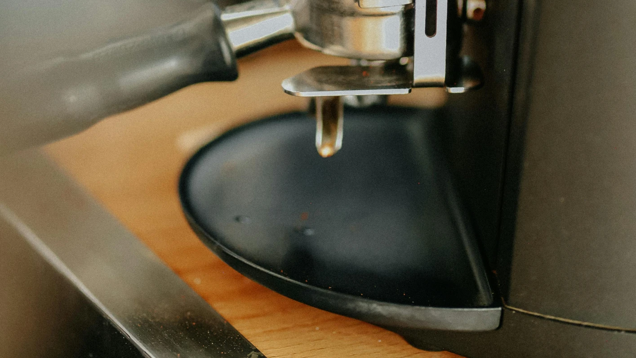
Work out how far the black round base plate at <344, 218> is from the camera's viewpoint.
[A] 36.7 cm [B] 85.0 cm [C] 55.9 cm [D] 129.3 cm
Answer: [B]
